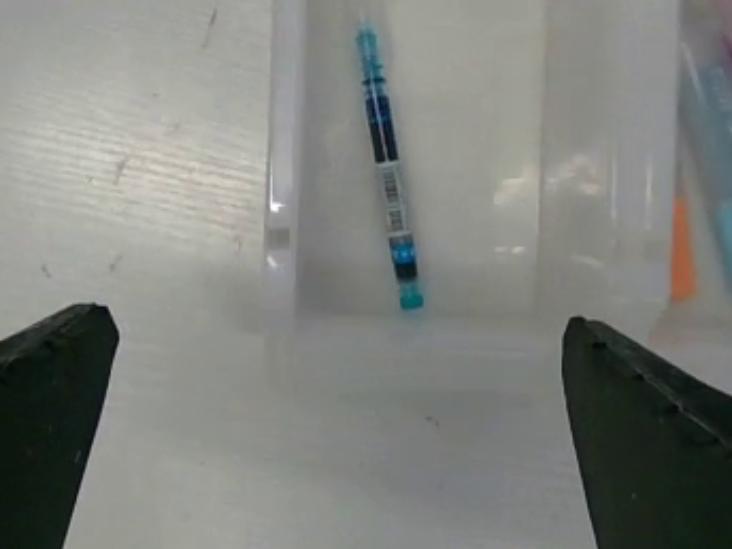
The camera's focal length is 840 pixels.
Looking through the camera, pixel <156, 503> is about 0.338 m away.
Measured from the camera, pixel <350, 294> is 0.338 m away.
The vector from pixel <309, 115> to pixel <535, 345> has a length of 0.125 m.
